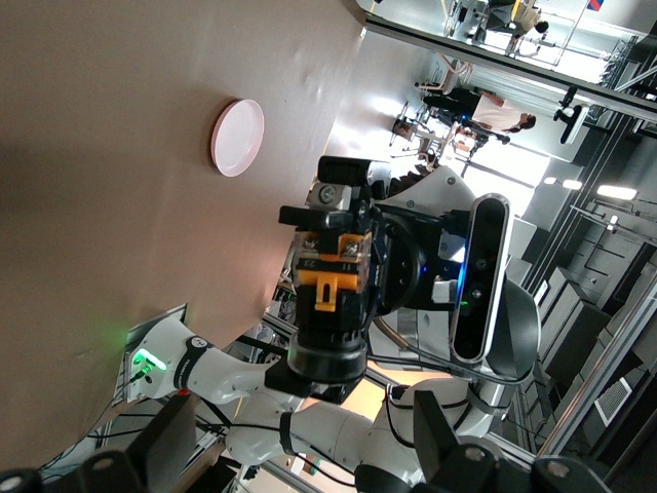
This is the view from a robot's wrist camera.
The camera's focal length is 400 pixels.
Prompt: What distance separates the switch at [332, 277] from the camera? Reply in plain English.
Response: Its depth is about 23.0 cm.

Prompt: What's the z-distance of the surface at [274, 403] from the camera? Reply in plain English.
Response: 84.3 cm or so.

Prompt: I want to know how far the surface at [76, 97] is from the camera. Reply in plain English.
Response: The surface at [76, 97] sits about 55.4 cm away.

Prompt: I want to know how far the switch at [332, 277] is from the surface at [274, 403]. Reply in plain English.
Response: 69.6 cm or so.

Prompt: Guess how far the surface at [310, 196] is from the lens. Reply in plain English.
Response: 23.8 cm, roughly.

Prompt: Camera distance of the surface at [397, 342]? Reply in plain English.
Response: Approximately 28.8 cm.

Prompt: What is the depth value of the surface at [308, 17]? Reply in plain English.
Response: It's about 101.4 cm away.

Prompt: The surface at [16, 195] or the surface at [258, 276], which one's closer? Reply in plain English.
Response: the surface at [16, 195]

